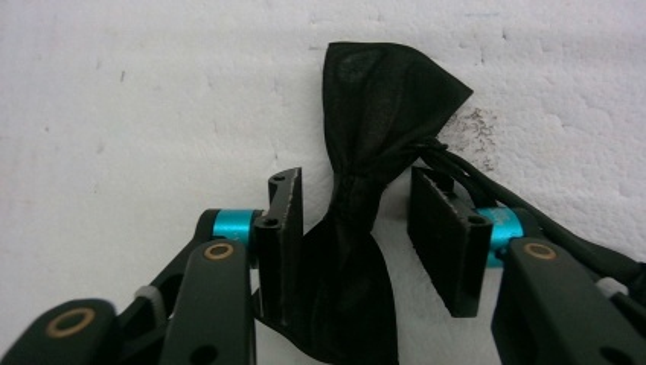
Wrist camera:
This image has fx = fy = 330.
Which object, the surface at (x=271, y=262) or the surface at (x=345, y=93), has more distance to the camera?
=> surface at (x=345, y=93)
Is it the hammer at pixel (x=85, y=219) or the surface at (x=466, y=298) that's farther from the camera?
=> hammer not found
between the surface at (x=119, y=279) and the surface at (x=416, y=347) which is further from camera
=> surface at (x=119, y=279)
Where in the image do you see a black cloth, and how far from the camera (in m)?
=> (x=389, y=98), 0.09 m
